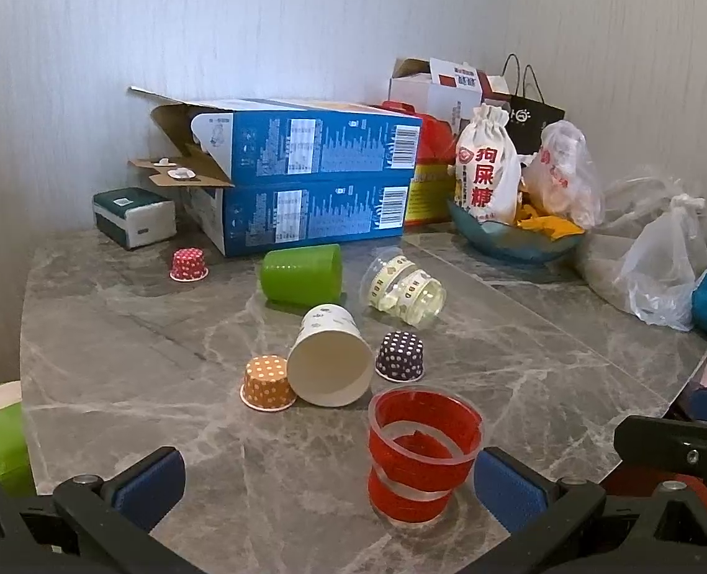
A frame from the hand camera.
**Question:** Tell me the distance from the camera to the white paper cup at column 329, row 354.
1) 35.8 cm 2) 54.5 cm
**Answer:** 1) 35.8 cm

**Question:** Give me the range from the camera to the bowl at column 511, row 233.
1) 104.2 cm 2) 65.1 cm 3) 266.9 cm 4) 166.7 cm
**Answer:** 2) 65.1 cm

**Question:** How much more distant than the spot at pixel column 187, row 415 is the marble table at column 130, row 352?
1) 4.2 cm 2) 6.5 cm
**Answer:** 2) 6.5 cm

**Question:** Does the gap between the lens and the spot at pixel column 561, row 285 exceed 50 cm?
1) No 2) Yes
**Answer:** 2) Yes

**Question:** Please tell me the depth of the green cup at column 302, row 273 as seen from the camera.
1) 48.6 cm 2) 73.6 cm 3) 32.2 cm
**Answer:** 1) 48.6 cm

